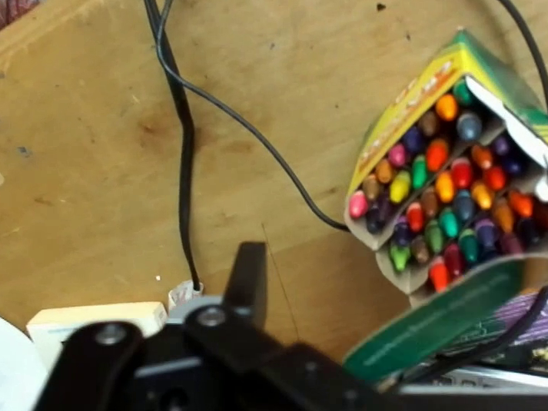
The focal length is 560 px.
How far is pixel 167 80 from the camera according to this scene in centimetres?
32.0

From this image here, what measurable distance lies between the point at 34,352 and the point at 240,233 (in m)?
0.21

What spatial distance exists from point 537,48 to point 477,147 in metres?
0.09

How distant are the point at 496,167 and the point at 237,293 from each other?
0.12 metres

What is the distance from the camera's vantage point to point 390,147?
0.22 meters

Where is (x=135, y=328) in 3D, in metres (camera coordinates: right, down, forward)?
(-0.027, 0.024, 0.114)

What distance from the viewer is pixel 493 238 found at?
0.20 m

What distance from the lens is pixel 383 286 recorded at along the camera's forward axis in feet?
1.17

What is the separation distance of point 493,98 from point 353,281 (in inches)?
7.40

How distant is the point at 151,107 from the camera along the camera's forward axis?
0.34 metres

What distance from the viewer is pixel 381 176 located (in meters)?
0.22

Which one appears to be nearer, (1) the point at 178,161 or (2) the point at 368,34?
(2) the point at 368,34

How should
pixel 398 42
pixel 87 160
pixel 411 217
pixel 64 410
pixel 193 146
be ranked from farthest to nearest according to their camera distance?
1. pixel 87 160
2. pixel 193 146
3. pixel 398 42
4. pixel 411 217
5. pixel 64 410

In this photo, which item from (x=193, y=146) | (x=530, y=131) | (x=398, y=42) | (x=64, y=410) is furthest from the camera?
(x=193, y=146)

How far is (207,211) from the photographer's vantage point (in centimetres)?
36.3

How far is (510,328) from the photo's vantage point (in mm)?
259

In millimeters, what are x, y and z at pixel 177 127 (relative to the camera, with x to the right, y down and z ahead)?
(-57, -47, 339)

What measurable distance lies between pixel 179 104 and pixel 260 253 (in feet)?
0.64

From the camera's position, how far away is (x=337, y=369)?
9.1 centimetres

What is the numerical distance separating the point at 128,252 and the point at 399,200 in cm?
23.2

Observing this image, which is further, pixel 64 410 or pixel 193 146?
pixel 193 146

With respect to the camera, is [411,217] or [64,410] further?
[411,217]

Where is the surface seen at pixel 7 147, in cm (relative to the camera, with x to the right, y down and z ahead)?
(-17.3, -3.8, 37.8)
